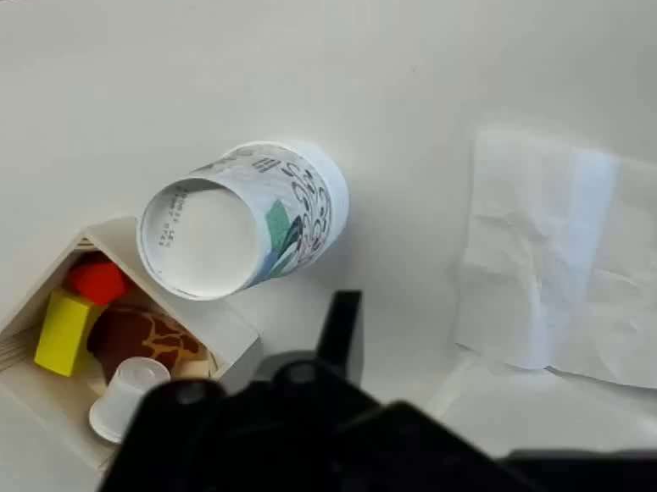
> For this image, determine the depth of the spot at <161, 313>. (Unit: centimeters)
49.0
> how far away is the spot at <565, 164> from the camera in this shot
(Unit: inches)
16.5
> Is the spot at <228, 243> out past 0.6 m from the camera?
no
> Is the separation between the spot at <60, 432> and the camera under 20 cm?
no
